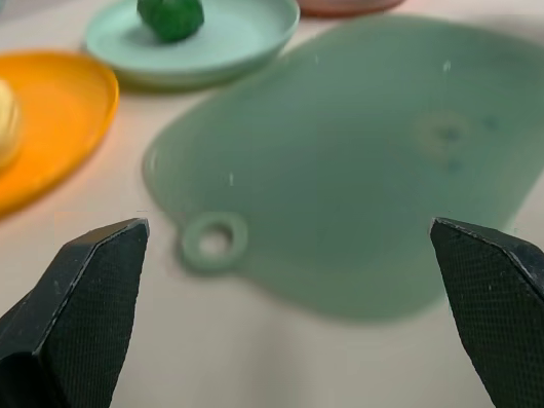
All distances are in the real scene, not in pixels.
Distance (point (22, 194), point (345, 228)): 180 millimeters
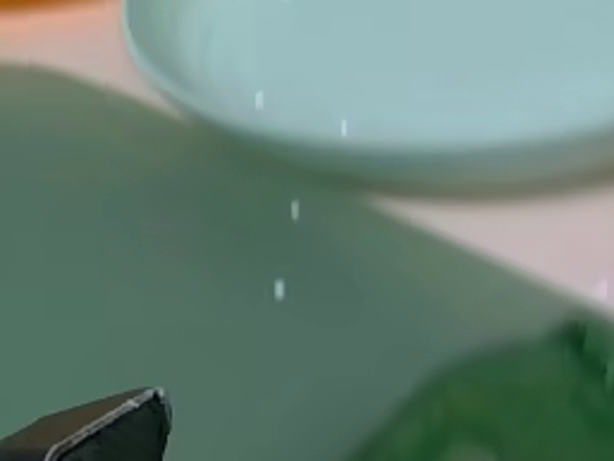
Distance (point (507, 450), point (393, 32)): 180 millimeters
